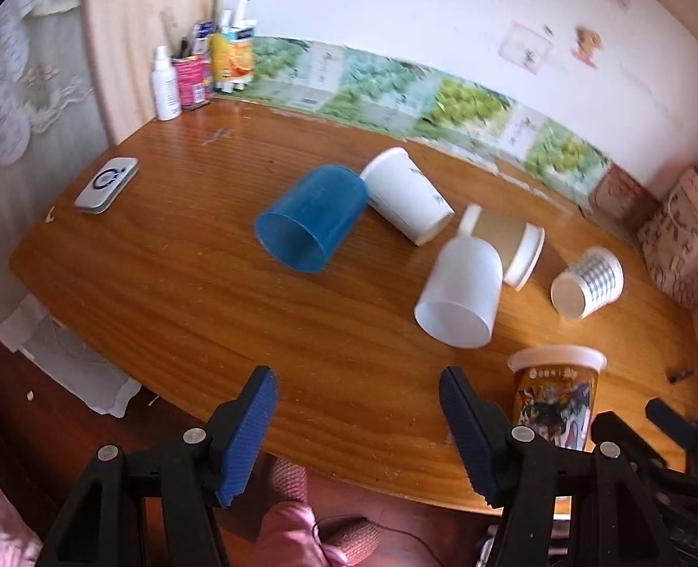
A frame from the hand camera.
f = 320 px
Input: So how far away from us is the point at (382, 71) in this picture? Answer in mm.
Output: 457
Input: quick q: the point at (320, 181) under 100mm from the cam? Answer yes or no.
Output: no
Input: From the camera, how far is the point at (438, 312)? Answer in mm.
Output: 243
Input: Estimate depth: the point at (424, 271). Answer in mm.
Output: 310
Input: whats closer to the camera the point at (577, 297) or the point at (273, 499)
Output: point at (577, 297)
Input: How far would I have to move to get from the point at (382, 71) to the point at (577, 297) in a straight line? Answer in mm.
Output: 462
